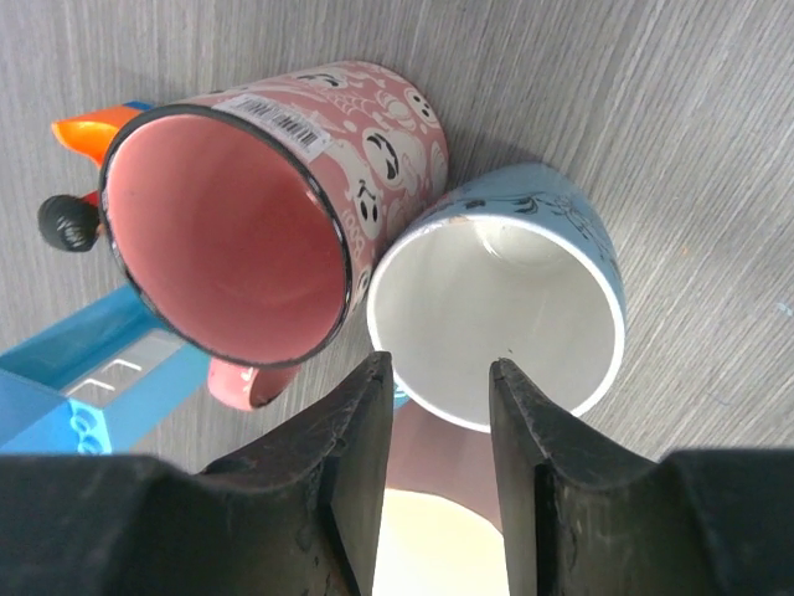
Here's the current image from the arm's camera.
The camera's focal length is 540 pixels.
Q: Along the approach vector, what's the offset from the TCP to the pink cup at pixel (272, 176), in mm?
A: Roughly 97 millimeters.
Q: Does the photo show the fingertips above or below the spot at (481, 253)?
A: Below.
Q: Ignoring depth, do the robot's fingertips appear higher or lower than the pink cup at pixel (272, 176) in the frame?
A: Lower.
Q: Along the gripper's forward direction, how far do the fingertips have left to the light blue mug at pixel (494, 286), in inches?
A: Roughly 3.3 inches.
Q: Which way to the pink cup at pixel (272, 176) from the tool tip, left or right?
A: Left.
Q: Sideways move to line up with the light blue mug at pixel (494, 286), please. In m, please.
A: Right: 0.024 meters.
